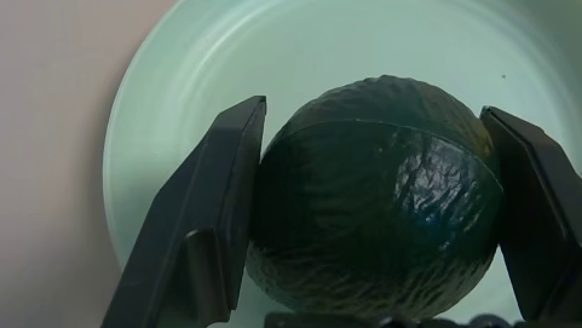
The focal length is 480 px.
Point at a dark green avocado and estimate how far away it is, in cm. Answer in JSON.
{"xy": [374, 195], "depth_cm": 8.8}
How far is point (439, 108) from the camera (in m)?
0.101
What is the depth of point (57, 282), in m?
0.164
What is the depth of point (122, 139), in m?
0.178
